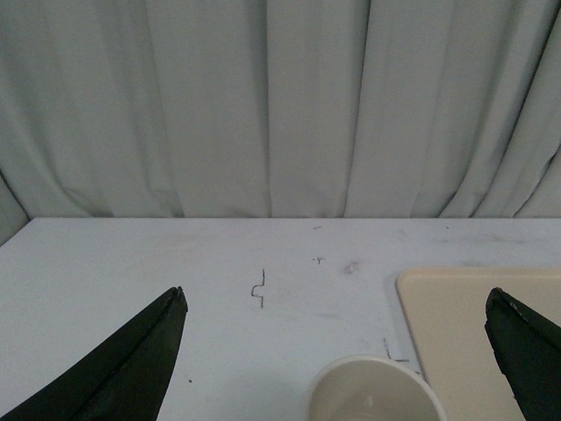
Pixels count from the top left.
Operator: How far forward of the tool tip is the cream mug at (x=374, y=396), along the tool axis?
1: 110 mm
2: 223 mm
Robot: 1
Operator: In the camera on the hand, the cream mug at (x=374, y=396) is how much up or down from the gripper center line?
1: up: 214 mm
2: down: 214 mm
Robot: 2
Operator: Tell me if the cream mug at (x=374, y=396) is further right than the fingers.
1: Yes
2: No
Robot: 1
